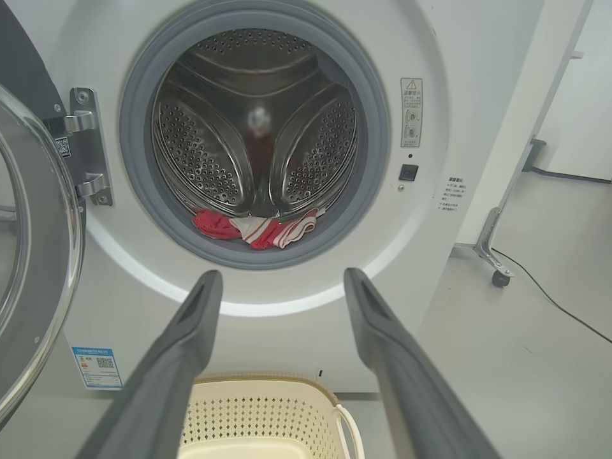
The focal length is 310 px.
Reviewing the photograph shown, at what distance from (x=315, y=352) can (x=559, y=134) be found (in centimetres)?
289.2

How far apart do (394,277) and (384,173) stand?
0.522ft

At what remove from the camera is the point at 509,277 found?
1069 millimetres

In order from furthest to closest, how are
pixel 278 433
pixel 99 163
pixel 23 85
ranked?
pixel 278 433
pixel 99 163
pixel 23 85

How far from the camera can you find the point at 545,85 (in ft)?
3.149

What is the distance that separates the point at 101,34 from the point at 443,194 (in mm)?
429

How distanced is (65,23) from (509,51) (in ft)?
1.506

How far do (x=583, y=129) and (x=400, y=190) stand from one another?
292.0 cm

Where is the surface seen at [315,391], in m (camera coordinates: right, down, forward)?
(0.014, 0.226, 0.425)

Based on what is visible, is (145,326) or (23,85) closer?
(23,85)

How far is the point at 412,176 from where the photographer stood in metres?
0.419

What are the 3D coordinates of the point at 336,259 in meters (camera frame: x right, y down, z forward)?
(0.045, 0.045, 0.464)

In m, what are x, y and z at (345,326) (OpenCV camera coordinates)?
(0.065, 0.162, 0.519)

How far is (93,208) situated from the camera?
372 mm

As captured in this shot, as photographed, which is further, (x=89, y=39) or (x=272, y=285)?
(x=272, y=285)

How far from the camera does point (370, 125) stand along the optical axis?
1.246 ft

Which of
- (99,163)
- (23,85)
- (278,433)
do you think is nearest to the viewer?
(23,85)

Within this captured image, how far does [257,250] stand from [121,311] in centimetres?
22.8

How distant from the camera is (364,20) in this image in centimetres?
33.0

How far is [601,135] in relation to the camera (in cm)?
247.8

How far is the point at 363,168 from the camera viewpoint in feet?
1.341

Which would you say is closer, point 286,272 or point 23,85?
point 23,85

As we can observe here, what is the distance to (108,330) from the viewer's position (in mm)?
452
